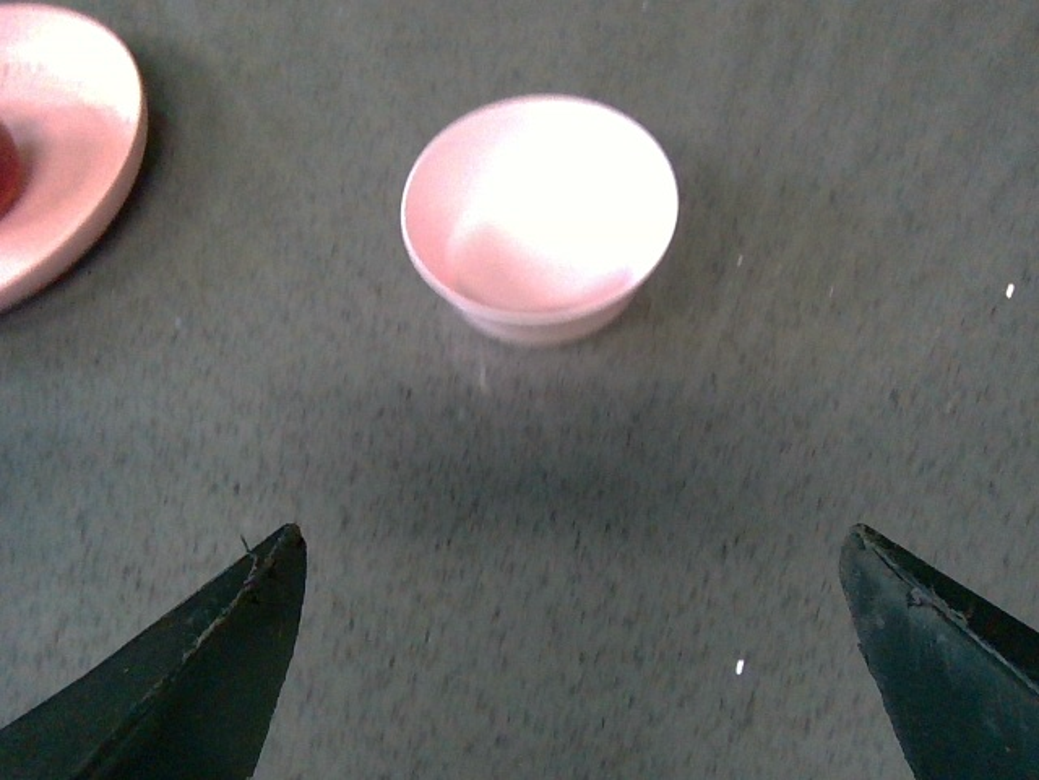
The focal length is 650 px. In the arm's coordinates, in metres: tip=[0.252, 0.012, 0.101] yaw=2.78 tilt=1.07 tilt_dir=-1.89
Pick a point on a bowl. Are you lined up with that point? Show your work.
Bowl: pixel (539, 210)
Going straight down, the gripper lands at: (573, 685)
Offset right in the picture: about -0.010 m
Offset up in the picture: about 0.219 m
Picture right, in the arm's axes = (cos(yaw), sin(yaw)) = (cos(2.78), sin(2.78)) = (-0.935, 0.354)
Picture up, in the arm's axes = (-sin(yaw), cos(yaw)) = (-0.354, -0.935)
Move = offset right * picture right + offset up * picture up = -0.010 * (-0.935, 0.354) + 0.219 * (-0.354, -0.935) = (-0.068, -0.208) m
Goal = tip + move = (0.252, 0.012) + (-0.068, -0.208) = (0.184, -0.196) m
Length of the move = sqrt((-0.068)^2 + (-0.208)^2) = 0.219 m
Lined up (within 0.02 m)? 0.219 >= 0.02, so no
